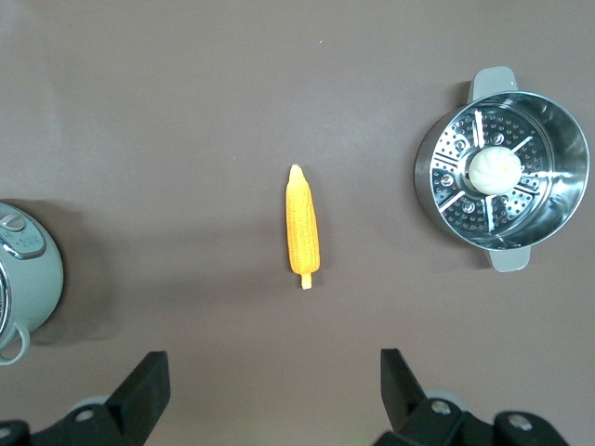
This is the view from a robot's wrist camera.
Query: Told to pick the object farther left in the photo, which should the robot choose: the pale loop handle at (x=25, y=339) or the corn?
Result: The pale loop handle
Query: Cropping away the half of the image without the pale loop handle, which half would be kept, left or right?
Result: Left
